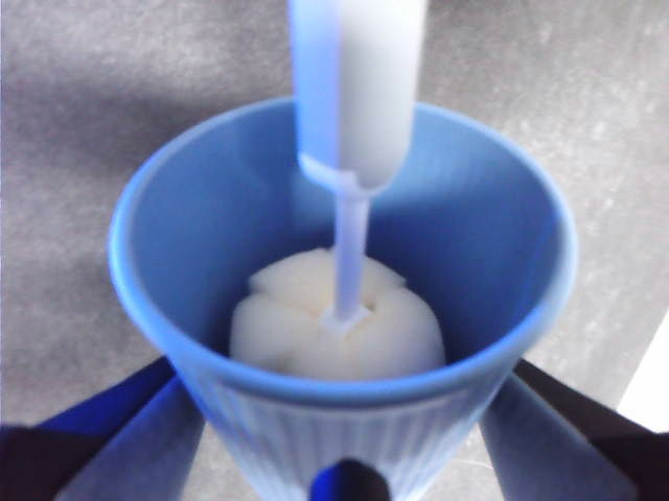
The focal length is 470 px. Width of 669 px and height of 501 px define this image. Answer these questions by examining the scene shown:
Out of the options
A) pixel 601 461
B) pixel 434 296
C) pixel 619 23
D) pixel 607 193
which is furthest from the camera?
pixel 607 193

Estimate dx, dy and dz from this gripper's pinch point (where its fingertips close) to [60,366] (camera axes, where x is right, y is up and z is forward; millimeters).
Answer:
(-88, -11, 15)

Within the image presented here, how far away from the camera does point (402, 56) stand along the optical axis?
0.256 ft

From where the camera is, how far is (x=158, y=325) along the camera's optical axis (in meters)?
0.066

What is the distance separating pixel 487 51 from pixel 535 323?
18.3cm

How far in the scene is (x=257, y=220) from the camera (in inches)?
4.61

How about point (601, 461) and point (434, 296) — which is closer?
point (601, 461)

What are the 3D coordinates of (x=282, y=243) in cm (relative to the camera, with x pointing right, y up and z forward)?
(-1.6, 0.1, 12.6)

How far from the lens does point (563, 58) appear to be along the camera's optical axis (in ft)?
0.840

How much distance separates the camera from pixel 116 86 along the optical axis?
127 millimetres

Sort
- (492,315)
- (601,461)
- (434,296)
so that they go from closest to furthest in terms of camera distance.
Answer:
(601,461)
(492,315)
(434,296)

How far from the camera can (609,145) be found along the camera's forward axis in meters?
0.337

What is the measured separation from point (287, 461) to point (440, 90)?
0.566 feet

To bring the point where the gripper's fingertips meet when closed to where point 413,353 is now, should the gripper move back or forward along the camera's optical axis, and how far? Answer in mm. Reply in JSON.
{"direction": "back", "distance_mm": 31}

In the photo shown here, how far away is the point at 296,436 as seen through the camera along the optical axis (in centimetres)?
7.1

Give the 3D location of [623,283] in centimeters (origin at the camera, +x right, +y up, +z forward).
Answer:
(29.1, -3.6, 49.2)

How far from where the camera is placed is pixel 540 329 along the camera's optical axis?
66 millimetres

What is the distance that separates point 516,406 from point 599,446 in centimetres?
2.5

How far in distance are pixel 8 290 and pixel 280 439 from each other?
0.334 feet

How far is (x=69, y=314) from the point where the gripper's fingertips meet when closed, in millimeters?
84

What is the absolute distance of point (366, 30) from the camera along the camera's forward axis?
0.241ft

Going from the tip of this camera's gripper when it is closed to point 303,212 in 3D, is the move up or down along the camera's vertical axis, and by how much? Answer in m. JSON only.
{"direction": "up", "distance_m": 0.036}

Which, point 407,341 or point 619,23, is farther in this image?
point 619,23

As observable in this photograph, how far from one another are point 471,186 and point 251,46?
8.6 cm

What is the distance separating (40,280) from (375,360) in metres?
0.100

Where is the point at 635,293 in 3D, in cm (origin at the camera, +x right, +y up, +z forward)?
(32.9, -5.1, 53.4)

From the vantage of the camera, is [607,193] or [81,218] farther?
[607,193]
